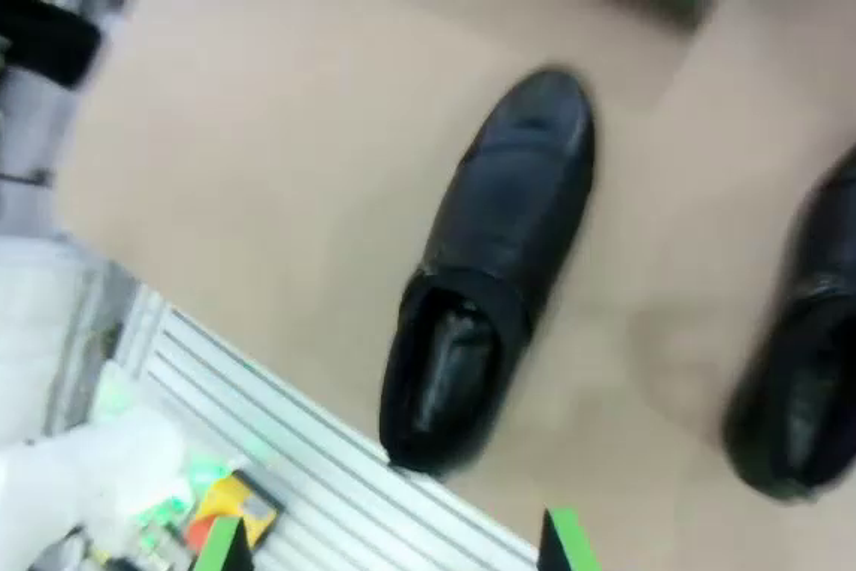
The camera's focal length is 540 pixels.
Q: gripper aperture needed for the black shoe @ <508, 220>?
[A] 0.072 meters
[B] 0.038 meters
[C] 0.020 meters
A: A
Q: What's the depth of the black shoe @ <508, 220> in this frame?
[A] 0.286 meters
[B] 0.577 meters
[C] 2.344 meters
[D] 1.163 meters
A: A
